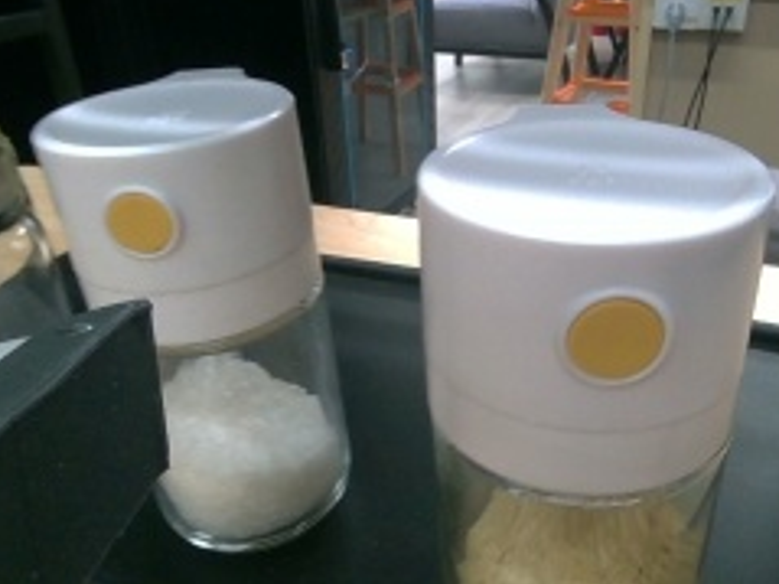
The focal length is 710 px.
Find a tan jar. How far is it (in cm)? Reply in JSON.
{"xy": [591, 376], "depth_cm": 10.7}
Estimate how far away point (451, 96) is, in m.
3.24
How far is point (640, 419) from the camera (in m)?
0.11
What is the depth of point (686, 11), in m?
1.36
